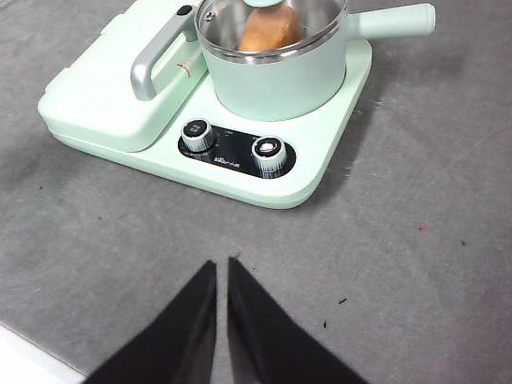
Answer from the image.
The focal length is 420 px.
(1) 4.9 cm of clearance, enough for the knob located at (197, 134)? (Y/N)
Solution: Y.
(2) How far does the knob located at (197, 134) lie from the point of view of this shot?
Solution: 44.3 cm.
